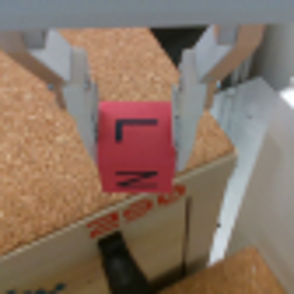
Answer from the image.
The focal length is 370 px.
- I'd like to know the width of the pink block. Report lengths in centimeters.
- 3.7cm
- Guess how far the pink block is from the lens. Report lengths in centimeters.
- 18.5cm
